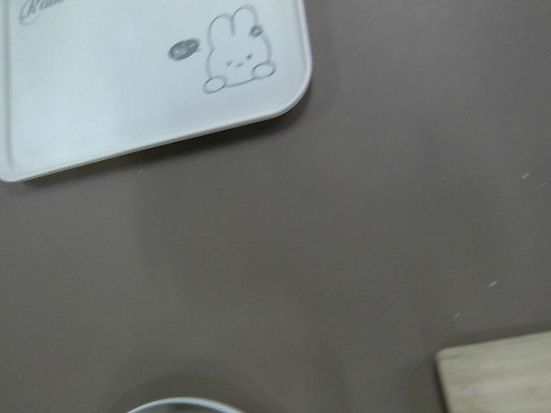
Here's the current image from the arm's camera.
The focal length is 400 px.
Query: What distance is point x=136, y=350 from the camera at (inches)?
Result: Its depth is about 12.4 in.
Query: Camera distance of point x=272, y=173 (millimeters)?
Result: Its depth is about 298 mm.
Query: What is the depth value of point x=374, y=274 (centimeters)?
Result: Maybe 27.0 cm.
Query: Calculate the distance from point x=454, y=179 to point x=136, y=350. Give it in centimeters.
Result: Looks like 26.9 cm.
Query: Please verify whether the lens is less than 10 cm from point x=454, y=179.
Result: No
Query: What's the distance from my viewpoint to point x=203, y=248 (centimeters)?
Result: That's 30.8 cm.
